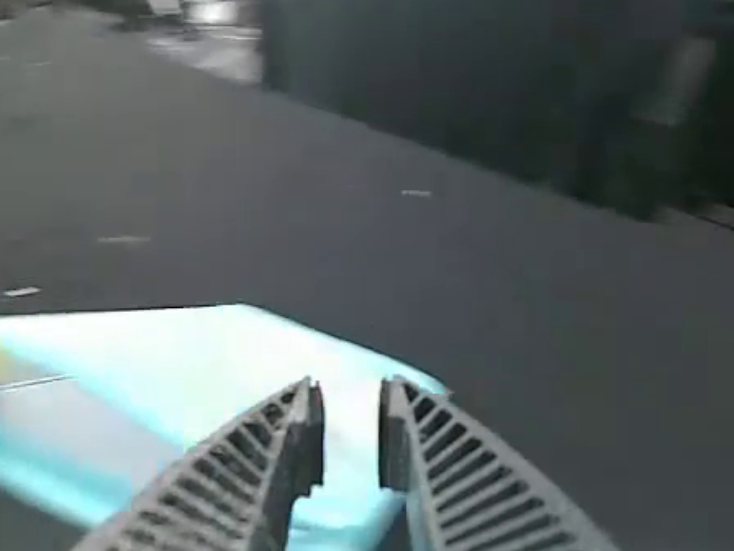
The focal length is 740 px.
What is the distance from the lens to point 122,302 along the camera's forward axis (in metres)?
0.403

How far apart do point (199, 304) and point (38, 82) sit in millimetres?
272

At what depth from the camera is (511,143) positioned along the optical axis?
0.757 meters

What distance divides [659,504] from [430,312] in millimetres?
144

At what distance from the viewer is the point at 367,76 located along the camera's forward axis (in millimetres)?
775

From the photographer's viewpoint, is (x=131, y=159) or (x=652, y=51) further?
(x=652, y=51)

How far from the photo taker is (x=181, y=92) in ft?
1.811

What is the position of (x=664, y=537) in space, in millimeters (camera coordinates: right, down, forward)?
(126, 110, 313)

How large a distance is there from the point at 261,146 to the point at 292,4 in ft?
1.144

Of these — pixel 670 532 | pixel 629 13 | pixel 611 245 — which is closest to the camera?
pixel 670 532

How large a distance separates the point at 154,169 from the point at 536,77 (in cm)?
38.6

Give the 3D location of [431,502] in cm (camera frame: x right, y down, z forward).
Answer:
(0.8, 3.0, 9.7)

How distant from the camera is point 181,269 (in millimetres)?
421

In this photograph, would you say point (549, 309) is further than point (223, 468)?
Yes

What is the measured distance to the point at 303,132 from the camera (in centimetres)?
51.6

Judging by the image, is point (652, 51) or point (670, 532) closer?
point (670, 532)

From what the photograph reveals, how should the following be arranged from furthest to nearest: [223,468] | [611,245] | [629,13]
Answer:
[629,13] > [611,245] > [223,468]

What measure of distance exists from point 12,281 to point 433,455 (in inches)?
14.45

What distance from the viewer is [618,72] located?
26.08 inches

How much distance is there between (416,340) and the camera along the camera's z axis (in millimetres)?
385

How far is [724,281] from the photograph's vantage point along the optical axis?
1.366 ft

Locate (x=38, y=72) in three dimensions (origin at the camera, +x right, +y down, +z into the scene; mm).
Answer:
(-249, -154, 569)

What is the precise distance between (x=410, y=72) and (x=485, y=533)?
70.3cm
